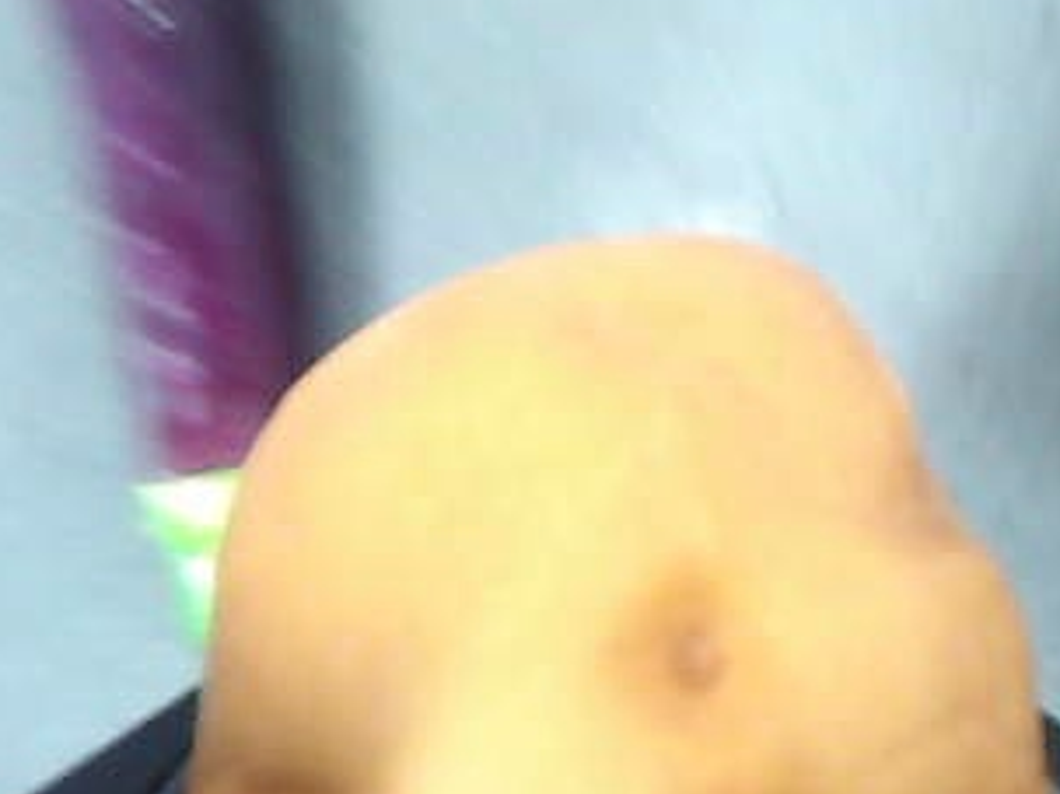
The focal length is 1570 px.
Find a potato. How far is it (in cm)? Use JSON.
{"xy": [613, 767], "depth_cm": 8.0}
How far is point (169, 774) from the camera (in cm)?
10.7
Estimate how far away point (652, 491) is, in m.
0.088
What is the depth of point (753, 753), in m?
0.082
